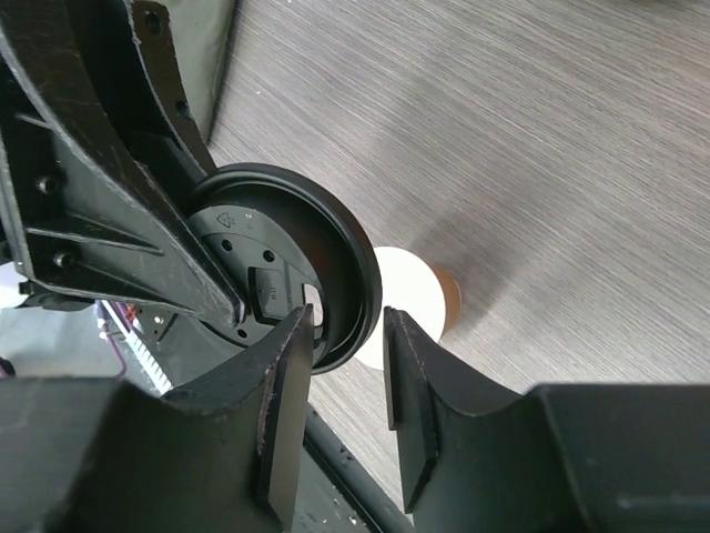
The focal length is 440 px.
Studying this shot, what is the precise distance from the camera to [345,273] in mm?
154

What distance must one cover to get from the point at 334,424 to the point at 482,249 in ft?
0.752

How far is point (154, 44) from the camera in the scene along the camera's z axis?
6.32 inches

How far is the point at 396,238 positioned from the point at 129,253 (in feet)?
0.915

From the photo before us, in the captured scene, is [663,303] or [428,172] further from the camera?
[428,172]

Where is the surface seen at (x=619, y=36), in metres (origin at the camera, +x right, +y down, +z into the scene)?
(0.197, -0.172, 0.321)

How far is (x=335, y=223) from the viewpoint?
0.150 meters

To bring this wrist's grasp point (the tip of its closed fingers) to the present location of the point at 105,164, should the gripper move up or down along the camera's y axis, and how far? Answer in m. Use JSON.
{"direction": "up", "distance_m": 0.050}

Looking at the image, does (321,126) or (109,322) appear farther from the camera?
(109,322)

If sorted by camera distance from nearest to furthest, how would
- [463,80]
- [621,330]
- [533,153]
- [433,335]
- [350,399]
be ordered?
[433,335]
[621,330]
[533,153]
[463,80]
[350,399]

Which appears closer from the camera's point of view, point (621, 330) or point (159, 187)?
point (159, 187)

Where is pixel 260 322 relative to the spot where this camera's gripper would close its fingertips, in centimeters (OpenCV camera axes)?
(-3.4, 0.3, 1.4)

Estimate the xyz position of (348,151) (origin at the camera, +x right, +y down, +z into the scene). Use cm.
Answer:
(-0.8, -11.4, 43.5)

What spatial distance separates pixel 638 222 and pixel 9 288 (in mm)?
568

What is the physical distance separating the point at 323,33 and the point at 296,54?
1.45 inches

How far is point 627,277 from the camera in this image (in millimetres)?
318

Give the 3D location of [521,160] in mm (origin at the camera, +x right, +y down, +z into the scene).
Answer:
(135, -86, 354)

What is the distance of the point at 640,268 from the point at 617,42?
0.169 meters

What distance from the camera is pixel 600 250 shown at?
12.86 inches

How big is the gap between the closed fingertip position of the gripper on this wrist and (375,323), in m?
0.022

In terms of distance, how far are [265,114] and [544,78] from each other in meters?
0.290

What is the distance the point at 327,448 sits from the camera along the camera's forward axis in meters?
0.459

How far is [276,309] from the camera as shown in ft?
0.527

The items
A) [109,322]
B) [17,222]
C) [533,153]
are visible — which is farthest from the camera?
[109,322]

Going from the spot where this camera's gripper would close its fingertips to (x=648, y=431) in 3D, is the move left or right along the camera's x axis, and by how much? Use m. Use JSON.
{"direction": "right", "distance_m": 0.025}

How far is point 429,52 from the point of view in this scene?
0.393 meters

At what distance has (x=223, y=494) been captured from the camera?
0.185 ft
